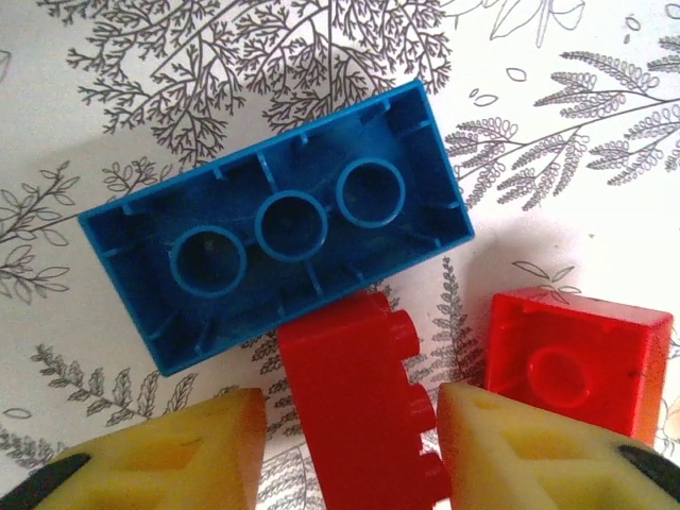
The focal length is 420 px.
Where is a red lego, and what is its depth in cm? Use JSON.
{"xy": [356, 372], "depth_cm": 7.0}
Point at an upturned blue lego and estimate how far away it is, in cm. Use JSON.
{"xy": [275, 228], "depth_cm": 8.7}
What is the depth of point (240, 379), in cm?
9.9
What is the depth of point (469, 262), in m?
0.105
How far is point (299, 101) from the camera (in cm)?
9.3
